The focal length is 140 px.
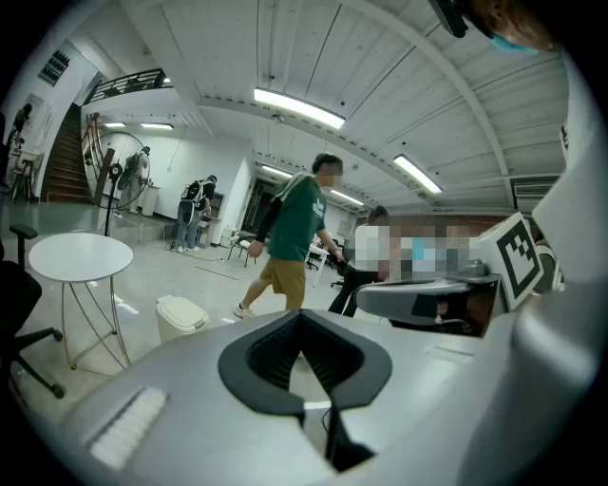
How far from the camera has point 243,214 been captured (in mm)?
4877

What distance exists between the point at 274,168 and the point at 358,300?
4.33m

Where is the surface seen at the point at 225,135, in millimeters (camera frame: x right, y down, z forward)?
(-1920, -2679, 2900)

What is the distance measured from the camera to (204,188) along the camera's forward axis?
86.28 inches

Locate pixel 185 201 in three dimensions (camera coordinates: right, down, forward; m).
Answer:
(-1.991, -0.670, 2.032)

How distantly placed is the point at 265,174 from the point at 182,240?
137.89 inches

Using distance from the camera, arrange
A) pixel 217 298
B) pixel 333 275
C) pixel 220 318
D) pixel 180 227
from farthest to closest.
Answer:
pixel 333 275
pixel 180 227
pixel 217 298
pixel 220 318

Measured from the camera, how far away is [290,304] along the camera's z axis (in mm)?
966

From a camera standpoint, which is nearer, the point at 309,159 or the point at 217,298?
the point at 217,298

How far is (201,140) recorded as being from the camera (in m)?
2.77

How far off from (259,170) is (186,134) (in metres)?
2.51

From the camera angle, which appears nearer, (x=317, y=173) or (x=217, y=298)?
(x=317, y=173)

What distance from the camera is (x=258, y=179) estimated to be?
4.85 meters

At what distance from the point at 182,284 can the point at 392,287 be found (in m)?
1.98

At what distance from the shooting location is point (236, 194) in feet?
11.82

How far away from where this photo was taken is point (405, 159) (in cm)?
172.7

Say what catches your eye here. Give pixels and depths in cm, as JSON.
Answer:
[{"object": "bin", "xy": [180, 316], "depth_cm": 54.5}]

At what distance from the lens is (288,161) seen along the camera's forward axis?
398.0 cm
